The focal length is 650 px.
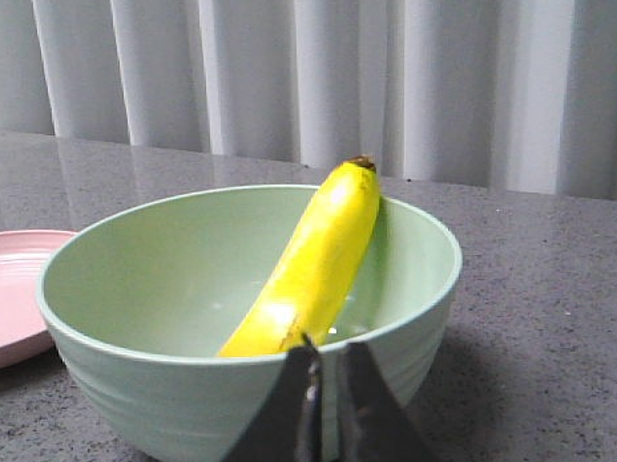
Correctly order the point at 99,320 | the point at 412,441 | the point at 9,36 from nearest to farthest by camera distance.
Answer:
the point at 412,441 → the point at 99,320 → the point at 9,36

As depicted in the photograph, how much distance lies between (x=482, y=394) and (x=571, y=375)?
2.24 inches

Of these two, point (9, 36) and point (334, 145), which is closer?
point (334, 145)

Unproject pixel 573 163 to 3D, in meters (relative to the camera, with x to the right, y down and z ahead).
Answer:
(0.269, -0.068, 0.656)

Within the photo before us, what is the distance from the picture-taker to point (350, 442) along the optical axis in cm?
8.4

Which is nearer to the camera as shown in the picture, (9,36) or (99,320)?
(99,320)

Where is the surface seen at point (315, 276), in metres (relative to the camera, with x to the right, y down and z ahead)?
(0.004, 0.024, 0.341)

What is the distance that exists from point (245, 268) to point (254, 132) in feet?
1.500

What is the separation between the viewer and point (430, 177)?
0.732 metres

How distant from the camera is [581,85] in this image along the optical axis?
62.6 centimetres

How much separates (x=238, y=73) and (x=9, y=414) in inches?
21.48

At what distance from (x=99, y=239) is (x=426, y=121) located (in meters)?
0.450

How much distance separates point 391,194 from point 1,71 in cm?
66.8

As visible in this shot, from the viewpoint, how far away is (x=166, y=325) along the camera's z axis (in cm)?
37.5

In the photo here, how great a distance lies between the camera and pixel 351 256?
1.155 ft

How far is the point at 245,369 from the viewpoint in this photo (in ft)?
0.741

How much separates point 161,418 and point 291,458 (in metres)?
0.180

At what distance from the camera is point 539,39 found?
2.066 feet

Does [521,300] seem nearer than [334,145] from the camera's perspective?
Yes

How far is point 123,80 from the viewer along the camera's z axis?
0.884m

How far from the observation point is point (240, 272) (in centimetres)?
40.3

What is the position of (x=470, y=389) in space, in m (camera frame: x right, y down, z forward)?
(0.089, 0.088, 0.362)

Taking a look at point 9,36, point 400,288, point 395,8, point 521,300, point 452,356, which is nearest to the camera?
point 400,288
